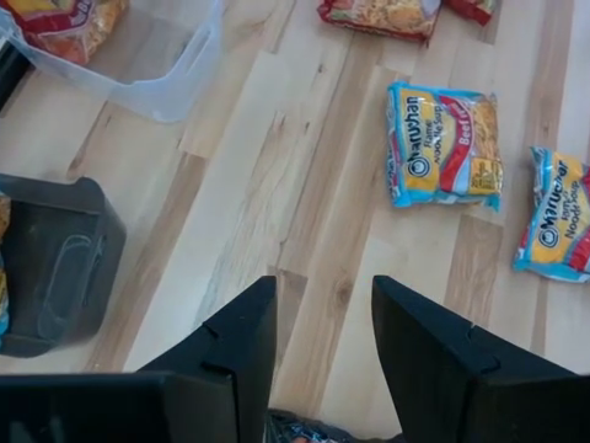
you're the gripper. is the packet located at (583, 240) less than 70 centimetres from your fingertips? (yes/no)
Yes.
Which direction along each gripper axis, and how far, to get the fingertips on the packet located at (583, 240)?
Right 27.5 centimetres, then down 8.8 centimetres, then forward 25.8 centimetres.
